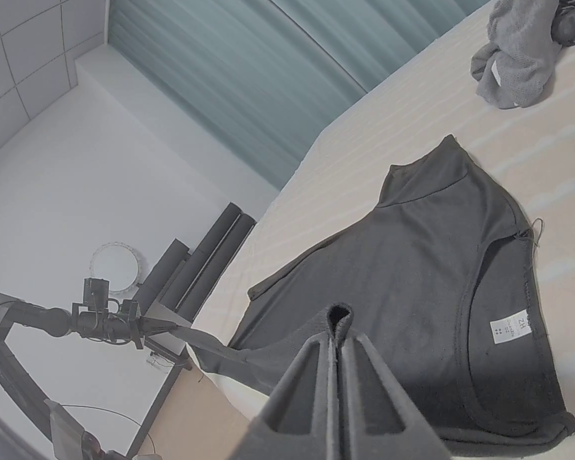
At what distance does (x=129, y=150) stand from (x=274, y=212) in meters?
2.07

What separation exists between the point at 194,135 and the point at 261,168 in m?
0.80

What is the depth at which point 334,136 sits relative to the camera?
4.130 feet

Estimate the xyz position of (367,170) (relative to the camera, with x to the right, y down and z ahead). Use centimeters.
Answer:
(19.4, -14.3, 59.7)

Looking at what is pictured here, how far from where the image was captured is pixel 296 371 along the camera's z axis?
0.250 ft

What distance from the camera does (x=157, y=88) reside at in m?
2.41

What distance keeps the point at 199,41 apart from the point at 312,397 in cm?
244.1

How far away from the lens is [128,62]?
2295 mm

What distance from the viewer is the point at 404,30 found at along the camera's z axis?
1.09 meters

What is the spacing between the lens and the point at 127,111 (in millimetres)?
2286

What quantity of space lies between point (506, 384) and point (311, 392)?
0.562 feet

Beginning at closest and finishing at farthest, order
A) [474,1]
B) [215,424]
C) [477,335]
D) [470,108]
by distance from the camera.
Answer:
[477,335] → [470,108] → [474,1] → [215,424]

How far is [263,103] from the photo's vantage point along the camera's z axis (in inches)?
81.08

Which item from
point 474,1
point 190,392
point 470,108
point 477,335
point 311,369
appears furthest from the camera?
point 190,392

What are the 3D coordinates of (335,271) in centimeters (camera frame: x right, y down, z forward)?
(7.8, 7.0, 42.3)

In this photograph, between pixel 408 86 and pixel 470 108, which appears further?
pixel 408 86

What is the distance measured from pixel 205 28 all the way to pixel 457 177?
2207 millimetres

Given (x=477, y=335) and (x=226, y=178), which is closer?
(x=477, y=335)

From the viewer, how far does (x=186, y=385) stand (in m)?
2.00

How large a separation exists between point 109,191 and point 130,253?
62.7cm

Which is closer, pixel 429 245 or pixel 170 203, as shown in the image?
pixel 429 245

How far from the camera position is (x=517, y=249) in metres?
0.18

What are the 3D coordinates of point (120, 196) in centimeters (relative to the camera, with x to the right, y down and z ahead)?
(-162.4, -28.7, 231.7)
